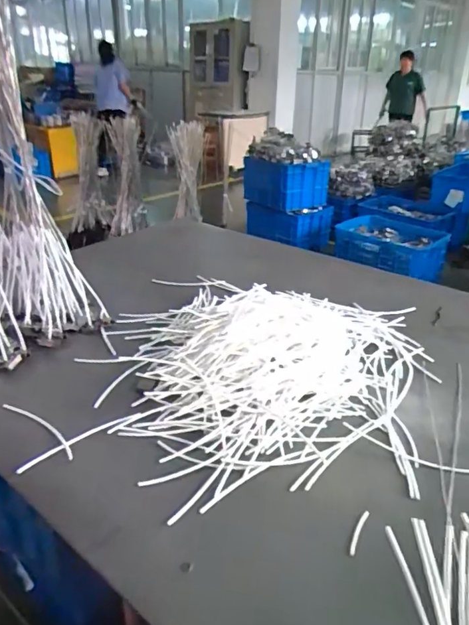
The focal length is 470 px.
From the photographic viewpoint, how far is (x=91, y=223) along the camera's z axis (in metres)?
2.59

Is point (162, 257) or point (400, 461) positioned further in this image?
point (162, 257)

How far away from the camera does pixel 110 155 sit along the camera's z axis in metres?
2.31

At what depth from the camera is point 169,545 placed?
22.16 inches

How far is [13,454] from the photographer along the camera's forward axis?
2.240 feet

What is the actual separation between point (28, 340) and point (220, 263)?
26.61 inches

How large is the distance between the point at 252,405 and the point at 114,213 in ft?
6.59

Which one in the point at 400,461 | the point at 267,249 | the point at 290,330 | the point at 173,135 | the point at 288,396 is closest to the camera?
the point at 400,461

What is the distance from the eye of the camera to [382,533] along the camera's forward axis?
0.57 m

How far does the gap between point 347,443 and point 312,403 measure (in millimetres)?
77

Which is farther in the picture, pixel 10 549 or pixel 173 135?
pixel 173 135

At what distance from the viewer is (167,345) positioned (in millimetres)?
894

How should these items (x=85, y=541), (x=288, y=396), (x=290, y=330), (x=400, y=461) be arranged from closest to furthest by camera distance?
(x=85, y=541) → (x=400, y=461) → (x=288, y=396) → (x=290, y=330)

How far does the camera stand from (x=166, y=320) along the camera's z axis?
40.16 inches

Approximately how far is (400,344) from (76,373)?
0.62 metres

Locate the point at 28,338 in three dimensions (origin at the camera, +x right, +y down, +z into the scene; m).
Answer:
(-0.416, 0.050, 0.950)

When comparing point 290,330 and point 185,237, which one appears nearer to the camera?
point 290,330

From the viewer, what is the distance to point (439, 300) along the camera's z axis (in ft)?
3.67

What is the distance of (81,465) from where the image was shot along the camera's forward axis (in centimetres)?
66.6

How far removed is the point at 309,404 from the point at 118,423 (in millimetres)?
295

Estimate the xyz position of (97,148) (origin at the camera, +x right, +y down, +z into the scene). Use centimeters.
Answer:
(-71.6, -86.0, 238.1)

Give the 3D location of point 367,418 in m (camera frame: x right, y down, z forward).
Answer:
(0.207, 0.164, 0.741)

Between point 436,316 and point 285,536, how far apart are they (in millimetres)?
694
